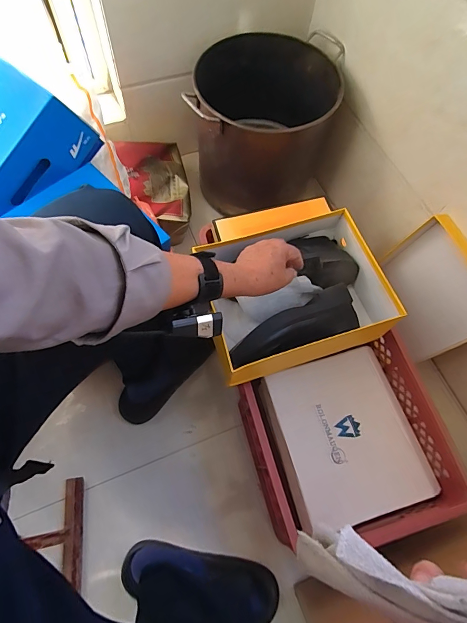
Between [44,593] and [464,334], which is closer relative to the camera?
[44,593]

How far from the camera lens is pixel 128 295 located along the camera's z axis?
32.1 centimetres

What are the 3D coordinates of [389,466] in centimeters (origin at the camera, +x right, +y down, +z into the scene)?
(28.0, 27.7, 68.4)

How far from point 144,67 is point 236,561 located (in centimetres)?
107.7

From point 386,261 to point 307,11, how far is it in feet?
2.03

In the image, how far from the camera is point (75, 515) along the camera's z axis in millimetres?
705

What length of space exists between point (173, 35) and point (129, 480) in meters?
0.97

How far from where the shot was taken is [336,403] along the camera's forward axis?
72.5 cm

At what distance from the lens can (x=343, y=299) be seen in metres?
0.61

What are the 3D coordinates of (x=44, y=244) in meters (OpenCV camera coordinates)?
(-0.142, -0.051, 0.266)

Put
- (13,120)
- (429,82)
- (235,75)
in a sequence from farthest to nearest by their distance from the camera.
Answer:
(235,75), (429,82), (13,120)

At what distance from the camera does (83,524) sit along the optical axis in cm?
71.4

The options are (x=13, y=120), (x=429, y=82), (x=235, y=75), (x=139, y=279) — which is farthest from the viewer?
(x=235, y=75)

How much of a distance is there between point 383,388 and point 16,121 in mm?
816

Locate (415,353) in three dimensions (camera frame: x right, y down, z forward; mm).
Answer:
(390, 88, 809)

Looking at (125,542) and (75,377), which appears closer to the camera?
(75,377)

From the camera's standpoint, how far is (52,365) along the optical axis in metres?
0.43

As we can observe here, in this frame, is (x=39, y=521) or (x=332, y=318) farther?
(x=39, y=521)

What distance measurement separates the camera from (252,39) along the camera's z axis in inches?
33.05

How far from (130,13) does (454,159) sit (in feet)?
2.40

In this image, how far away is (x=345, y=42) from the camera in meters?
0.80

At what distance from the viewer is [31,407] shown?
0.43m

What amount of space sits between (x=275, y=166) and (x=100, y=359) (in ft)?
2.04
